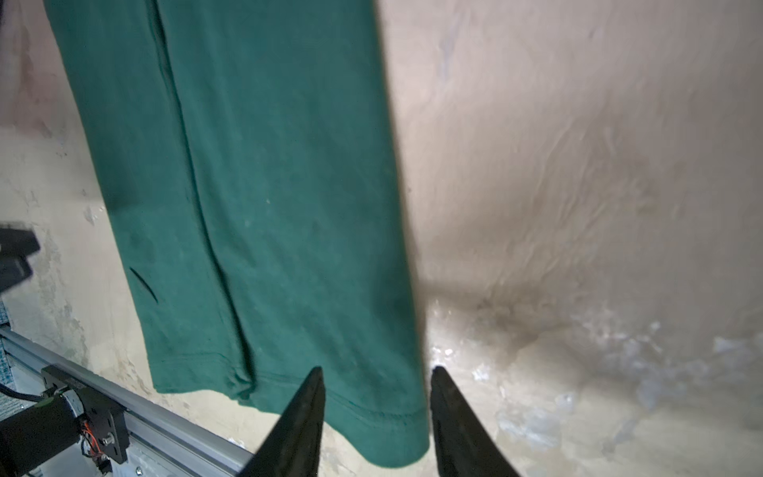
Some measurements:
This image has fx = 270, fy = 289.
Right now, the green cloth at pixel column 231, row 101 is 5.7 in from the gripper tips.
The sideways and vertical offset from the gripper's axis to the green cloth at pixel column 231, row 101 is 2.9 in left and 3.3 in up.
